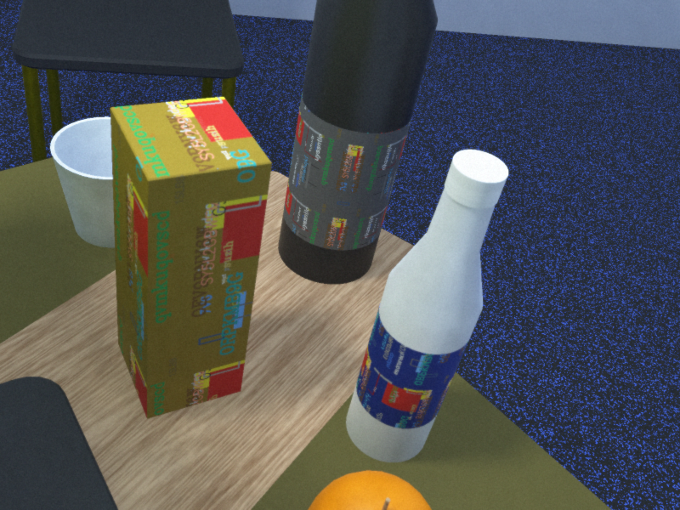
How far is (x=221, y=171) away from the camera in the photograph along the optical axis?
386mm

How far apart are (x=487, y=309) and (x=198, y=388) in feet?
4.28

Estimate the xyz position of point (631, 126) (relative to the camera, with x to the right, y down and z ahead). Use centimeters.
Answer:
(105.2, -46.5, 261.2)

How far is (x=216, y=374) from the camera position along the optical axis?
50.1cm

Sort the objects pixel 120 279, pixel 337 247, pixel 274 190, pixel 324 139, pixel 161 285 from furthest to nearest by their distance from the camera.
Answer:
pixel 274 190 > pixel 337 247 > pixel 324 139 > pixel 120 279 > pixel 161 285

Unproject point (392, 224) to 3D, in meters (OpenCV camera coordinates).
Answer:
(0.138, -0.080, 1.915)

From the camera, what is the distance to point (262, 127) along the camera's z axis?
216.4 cm

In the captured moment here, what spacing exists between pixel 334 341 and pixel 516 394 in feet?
3.46

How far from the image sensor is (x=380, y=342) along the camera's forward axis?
0.45 metres

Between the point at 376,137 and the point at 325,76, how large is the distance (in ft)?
0.19

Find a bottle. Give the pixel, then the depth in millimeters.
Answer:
(426, 316), 416 millimeters

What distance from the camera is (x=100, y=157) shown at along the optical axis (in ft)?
2.09

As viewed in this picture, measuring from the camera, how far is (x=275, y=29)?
270.3cm

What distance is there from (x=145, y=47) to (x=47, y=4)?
0.840 ft

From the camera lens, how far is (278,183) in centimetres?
73.4

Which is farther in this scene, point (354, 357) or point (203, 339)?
point (354, 357)

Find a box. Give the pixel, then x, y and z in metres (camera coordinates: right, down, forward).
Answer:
[185,246], at (-0.087, -0.005, 0.410)

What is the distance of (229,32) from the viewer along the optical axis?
1561mm

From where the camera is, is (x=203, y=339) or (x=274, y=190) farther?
(x=274, y=190)
